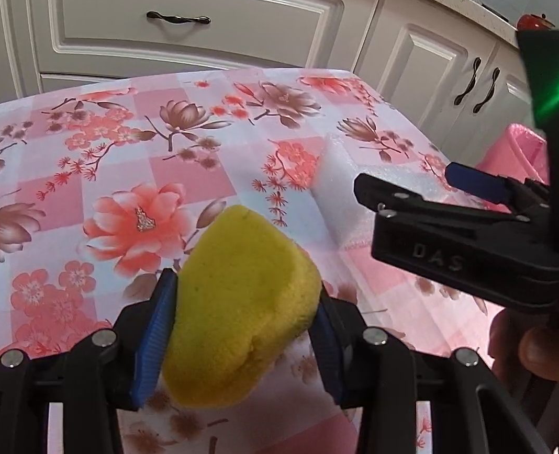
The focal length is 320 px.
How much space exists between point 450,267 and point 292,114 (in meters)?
0.27

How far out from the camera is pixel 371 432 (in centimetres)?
5.2

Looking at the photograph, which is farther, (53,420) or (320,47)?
(320,47)

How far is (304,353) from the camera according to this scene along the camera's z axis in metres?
0.18

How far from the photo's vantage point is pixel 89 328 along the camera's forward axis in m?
0.15

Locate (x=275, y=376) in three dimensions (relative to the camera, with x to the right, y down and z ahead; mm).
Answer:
(-1, 84, 168)

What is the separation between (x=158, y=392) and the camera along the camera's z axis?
0.14m

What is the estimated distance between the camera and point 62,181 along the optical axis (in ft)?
0.68

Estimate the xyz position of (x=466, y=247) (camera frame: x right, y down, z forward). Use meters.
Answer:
(0.070, 0.009, 0.107)

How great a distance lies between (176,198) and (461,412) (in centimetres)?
21.8

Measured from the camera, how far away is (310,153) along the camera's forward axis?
0.982 ft

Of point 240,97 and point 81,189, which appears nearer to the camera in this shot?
point 81,189

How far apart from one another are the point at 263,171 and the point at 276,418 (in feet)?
0.62

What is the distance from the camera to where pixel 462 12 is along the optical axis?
1.470 ft

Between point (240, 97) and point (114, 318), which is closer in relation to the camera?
point (114, 318)

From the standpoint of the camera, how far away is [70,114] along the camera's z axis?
0.26 m

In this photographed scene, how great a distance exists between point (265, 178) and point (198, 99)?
0.13 metres
